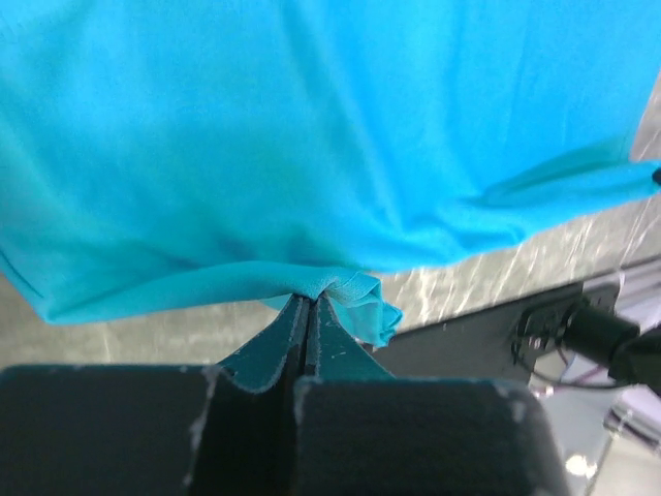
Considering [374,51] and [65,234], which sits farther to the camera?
[374,51]

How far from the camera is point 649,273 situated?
23.15 inches

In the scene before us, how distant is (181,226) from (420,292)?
0.203 metres

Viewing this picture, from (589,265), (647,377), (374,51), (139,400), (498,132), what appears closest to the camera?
(139,400)

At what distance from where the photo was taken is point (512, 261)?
39.4 cm

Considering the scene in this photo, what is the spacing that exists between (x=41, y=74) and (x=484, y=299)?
0.371 meters

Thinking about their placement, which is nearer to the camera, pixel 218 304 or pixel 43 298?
pixel 43 298

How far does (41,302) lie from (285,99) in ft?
0.523

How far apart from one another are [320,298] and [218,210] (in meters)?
0.114

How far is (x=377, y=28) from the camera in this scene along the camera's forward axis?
0.235 metres

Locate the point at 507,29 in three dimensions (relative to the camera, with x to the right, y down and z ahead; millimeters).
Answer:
(129, -160, 289)

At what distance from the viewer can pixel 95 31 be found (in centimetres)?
17.0

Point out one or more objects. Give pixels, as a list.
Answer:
- fabric (341, 284)

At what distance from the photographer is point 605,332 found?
17.04 inches

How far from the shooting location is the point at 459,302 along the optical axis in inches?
14.56

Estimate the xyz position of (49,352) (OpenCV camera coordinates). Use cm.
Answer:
(-14.3, 5.2, 20.4)

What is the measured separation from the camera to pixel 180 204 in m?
0.213

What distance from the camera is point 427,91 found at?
270 millimetres
